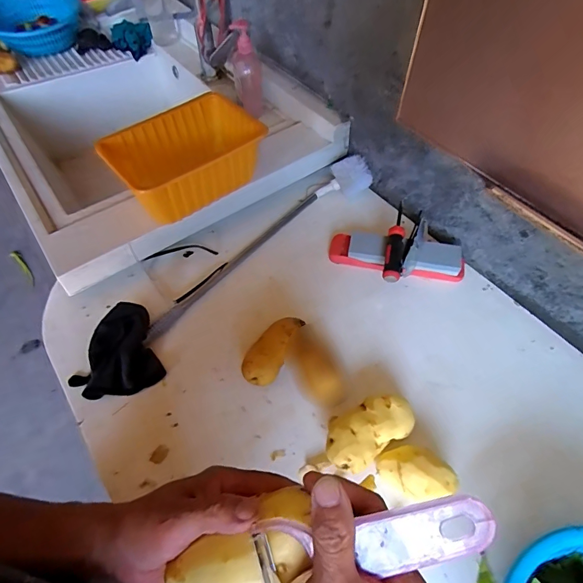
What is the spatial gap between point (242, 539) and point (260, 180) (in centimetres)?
62.9

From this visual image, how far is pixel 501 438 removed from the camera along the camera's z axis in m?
0.556

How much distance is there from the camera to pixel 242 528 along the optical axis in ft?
0.838

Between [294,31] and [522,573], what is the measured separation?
94.2 centimetres

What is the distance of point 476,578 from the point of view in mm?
470

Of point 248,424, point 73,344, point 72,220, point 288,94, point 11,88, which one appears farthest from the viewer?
point 11,88

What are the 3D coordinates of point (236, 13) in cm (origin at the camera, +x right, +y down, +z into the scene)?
(-12.9, -65.6, 92.4)

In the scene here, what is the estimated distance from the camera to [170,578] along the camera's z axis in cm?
26.6

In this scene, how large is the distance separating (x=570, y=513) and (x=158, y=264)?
2.428 feet

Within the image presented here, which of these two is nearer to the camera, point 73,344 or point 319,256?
point 73,344

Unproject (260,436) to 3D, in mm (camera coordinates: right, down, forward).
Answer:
(-45, 213, 577)

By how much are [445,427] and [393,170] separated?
0.490 m

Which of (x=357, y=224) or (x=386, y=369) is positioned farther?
(x=357, y=224)

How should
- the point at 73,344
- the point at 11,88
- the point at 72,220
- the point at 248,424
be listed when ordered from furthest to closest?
the point at 11,88
the point at 72,220
the point at 73,344
the point at 248,424

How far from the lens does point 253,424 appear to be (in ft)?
1.911

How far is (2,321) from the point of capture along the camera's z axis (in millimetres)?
1614

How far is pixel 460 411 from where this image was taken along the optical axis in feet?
1.917

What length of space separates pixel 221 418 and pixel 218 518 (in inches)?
13.07

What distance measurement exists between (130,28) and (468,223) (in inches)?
43.13

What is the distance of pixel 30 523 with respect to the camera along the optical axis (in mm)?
305

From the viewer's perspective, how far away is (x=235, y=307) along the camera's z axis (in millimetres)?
690

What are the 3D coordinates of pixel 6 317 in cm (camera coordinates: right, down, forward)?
(-118.8, 10.8, 162.9)

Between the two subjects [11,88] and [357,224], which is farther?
[11,88]
